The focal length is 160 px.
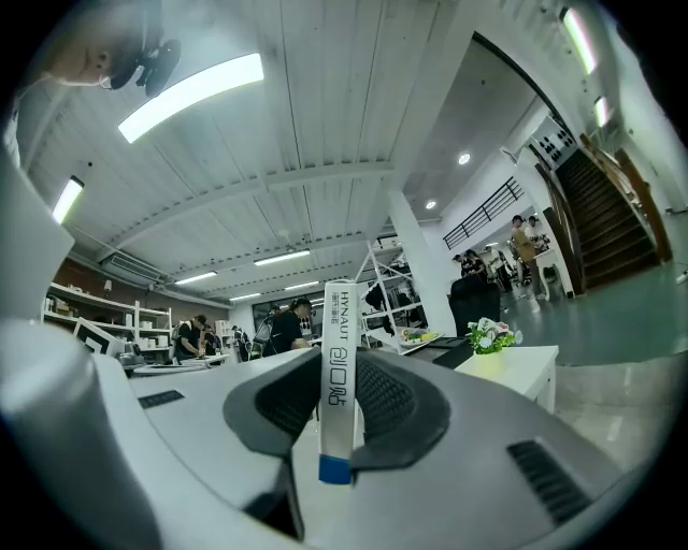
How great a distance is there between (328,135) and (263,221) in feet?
5.78

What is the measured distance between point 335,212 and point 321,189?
64.1 cm

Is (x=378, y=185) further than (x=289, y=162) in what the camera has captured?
Yes

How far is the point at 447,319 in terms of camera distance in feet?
5.50

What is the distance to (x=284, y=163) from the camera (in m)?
1.70

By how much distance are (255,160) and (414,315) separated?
4.27m

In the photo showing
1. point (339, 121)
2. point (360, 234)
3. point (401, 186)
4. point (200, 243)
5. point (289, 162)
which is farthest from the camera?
point (360, 234)

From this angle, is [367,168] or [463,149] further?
[463,149]

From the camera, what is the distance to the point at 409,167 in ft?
5.89

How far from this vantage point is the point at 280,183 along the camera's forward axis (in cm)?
175.3

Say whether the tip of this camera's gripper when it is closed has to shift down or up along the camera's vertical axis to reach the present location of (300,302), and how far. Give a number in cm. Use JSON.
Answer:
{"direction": "down", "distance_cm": 33.4}

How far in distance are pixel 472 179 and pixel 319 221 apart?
709.0cm

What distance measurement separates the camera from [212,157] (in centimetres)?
128.9

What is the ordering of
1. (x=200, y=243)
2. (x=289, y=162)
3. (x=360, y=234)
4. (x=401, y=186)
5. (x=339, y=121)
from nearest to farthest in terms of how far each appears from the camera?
(x=339, y=121)
(x=289, y=162)
(x=401, y=186)
(x=200, y=243)
(x=360, y=234)

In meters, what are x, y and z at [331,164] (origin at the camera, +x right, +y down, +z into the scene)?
(-0.133, -1.361, 1.875)

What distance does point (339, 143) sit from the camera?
5.288 feet

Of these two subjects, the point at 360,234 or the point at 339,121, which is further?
the point at 360,234

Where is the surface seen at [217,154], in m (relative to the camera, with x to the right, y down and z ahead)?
(-1.357, -1.273, 1.286)

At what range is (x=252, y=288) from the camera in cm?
526.6

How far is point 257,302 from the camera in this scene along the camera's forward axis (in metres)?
5.72

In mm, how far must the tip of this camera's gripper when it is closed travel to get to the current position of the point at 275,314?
1867

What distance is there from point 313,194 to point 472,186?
7266 millimetres

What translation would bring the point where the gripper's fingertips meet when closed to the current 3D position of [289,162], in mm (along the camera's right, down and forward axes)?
(-626, -1362, 1605)

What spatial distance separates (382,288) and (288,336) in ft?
4.08

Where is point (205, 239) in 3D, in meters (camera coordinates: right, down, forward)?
(-2.554, -0.593, 2.504)

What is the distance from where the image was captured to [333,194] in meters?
2.45

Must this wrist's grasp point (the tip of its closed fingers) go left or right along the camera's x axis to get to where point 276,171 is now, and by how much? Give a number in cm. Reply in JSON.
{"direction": "left", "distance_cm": 80.8}
